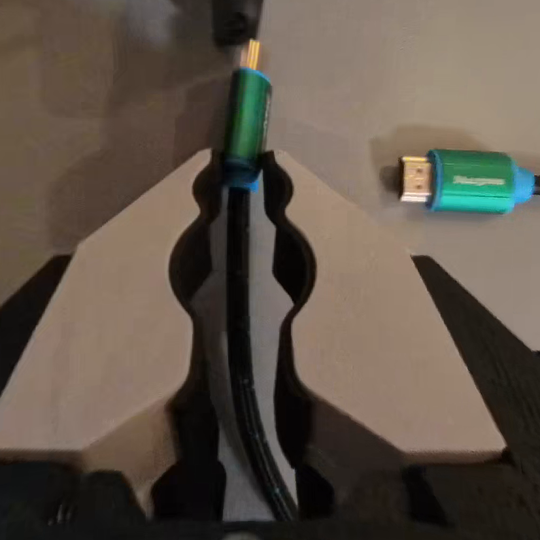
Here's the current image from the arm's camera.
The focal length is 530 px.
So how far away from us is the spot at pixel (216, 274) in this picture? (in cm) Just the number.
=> 15.5
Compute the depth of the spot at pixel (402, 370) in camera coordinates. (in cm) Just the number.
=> 7.8
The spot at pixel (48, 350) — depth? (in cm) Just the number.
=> 7.8
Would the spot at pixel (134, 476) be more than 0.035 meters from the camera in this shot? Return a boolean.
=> true
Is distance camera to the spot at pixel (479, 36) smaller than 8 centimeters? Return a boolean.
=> false
